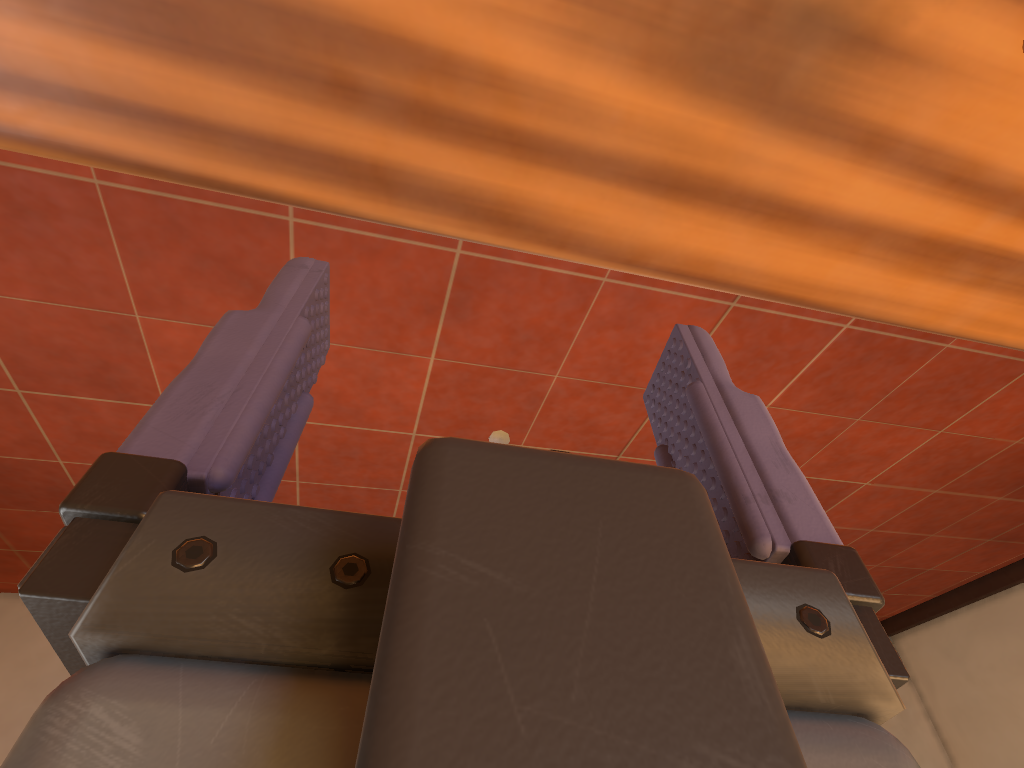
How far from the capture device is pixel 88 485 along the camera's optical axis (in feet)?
0.253

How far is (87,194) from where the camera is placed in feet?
3.586

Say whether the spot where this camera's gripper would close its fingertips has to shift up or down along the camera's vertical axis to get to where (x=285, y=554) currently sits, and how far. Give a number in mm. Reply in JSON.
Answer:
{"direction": "down", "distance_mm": 35}

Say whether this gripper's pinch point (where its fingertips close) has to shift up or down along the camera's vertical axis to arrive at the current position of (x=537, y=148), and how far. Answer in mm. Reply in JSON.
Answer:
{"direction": "up", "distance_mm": 108}

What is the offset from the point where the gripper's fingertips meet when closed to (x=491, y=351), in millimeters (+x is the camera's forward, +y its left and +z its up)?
(1341, 53, 75)

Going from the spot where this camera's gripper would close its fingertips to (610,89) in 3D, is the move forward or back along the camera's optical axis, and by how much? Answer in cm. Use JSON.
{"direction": "forward", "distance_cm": 10.8}

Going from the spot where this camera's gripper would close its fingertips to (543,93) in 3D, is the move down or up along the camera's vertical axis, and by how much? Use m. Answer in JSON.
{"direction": "up", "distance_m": 0.126}

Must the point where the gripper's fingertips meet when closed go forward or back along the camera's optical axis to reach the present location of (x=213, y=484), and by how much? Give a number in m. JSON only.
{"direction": "back", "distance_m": 0.072}

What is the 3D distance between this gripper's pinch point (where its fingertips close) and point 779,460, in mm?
79

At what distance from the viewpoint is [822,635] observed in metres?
0.072

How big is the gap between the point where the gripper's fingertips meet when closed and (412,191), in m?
0.176

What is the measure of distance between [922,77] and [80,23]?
0.386 meters

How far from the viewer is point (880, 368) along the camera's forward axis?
165.4 cm

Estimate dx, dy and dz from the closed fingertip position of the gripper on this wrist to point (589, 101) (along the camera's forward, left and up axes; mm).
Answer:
(112, -41, 124)

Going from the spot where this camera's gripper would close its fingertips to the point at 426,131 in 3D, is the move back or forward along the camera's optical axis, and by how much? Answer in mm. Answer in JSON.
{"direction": "forward", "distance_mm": 118}

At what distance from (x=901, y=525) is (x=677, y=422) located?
9.904ft

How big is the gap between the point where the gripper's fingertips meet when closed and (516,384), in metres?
1.452

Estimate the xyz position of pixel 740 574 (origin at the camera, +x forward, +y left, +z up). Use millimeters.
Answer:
(77, -32, -27)

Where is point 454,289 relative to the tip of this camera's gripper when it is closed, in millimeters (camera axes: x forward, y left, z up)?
(1172, 136, 214)

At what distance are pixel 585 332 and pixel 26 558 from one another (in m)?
2.477
